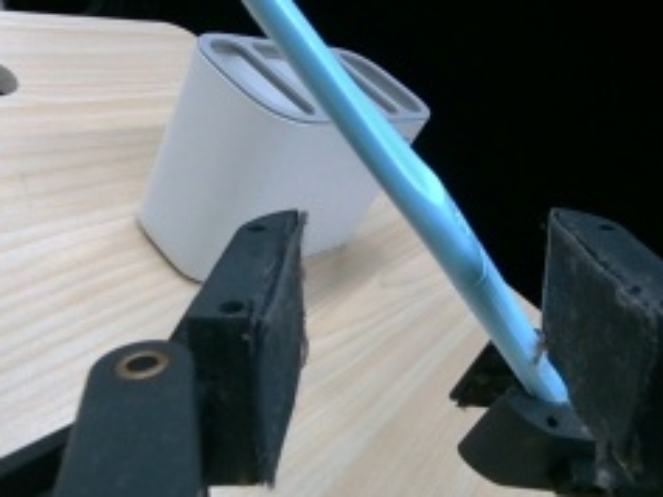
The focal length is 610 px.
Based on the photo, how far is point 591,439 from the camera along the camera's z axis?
0.418ft

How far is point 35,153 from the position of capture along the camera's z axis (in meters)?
0.354

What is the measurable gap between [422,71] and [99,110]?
702mm

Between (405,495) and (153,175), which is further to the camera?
(153,175)

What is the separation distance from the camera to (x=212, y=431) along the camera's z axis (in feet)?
0.249

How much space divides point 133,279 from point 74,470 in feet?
0.881

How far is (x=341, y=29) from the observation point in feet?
3.564

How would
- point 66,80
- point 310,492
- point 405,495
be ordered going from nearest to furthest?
point 310,492
point 405,495
point 66,80

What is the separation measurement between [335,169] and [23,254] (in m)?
0.154

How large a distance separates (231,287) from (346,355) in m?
0.269

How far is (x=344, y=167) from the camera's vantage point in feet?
1.081

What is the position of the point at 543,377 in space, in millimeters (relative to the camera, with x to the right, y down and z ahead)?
(48, 29, 137)

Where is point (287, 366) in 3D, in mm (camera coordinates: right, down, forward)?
(-6, 17, 90)

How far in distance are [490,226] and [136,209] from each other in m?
0.759

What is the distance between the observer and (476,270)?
12.1 cm

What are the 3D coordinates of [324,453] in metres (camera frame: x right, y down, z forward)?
(-0.002, 0.093, 0.285)

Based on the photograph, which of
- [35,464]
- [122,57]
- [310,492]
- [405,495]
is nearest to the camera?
[35,464]

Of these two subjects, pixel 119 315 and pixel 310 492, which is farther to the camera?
pixel 119 315

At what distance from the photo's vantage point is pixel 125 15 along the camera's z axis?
4.460 ft

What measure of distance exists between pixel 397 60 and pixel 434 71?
0.073m

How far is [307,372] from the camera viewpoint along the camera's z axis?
1.045 ft

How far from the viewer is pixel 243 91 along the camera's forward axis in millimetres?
270

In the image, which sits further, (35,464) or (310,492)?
(310,492)
